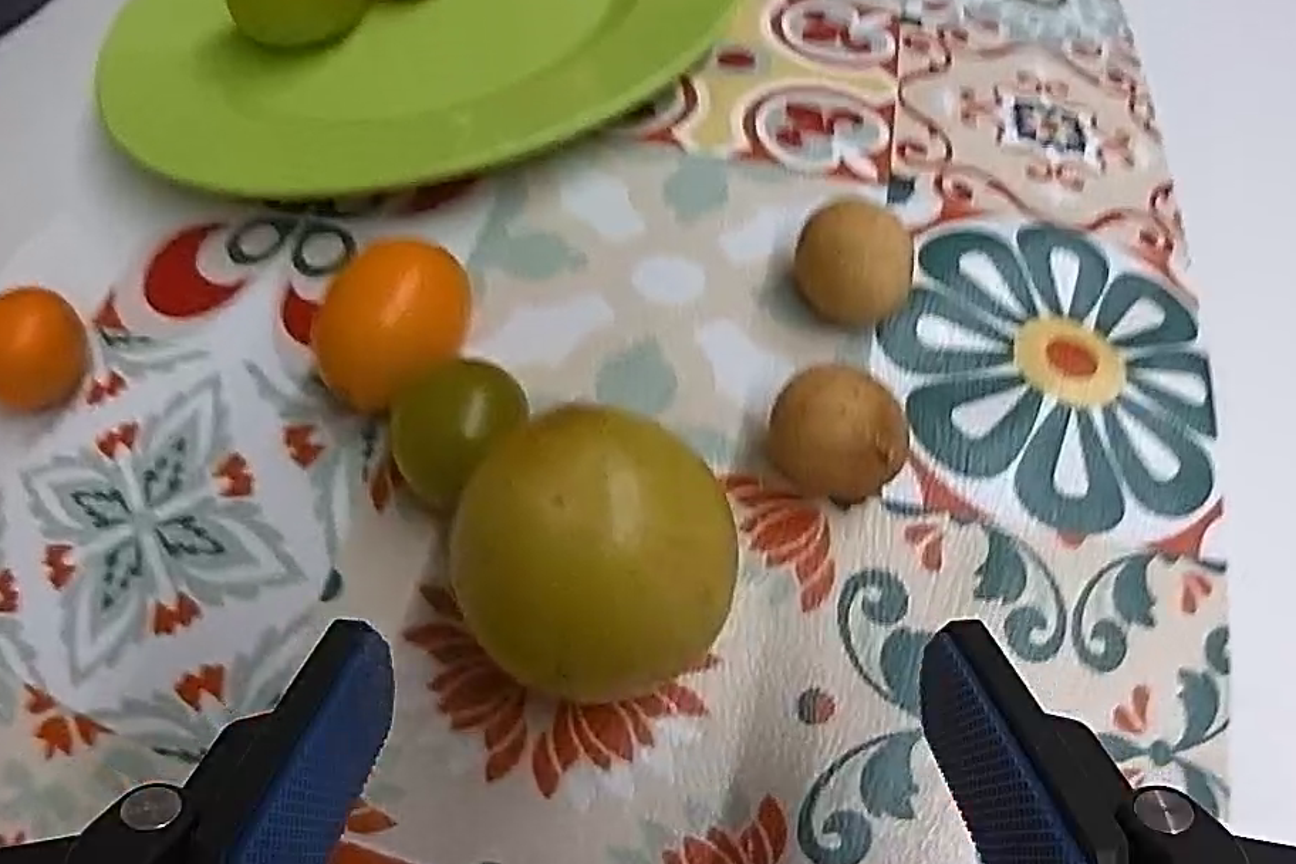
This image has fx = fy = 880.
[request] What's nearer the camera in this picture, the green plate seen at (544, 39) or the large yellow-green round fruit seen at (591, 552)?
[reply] the large yellow-green round fruit
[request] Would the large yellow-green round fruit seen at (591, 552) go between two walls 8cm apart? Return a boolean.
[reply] true
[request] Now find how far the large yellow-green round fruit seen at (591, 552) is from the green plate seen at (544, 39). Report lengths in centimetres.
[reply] 18.4cm
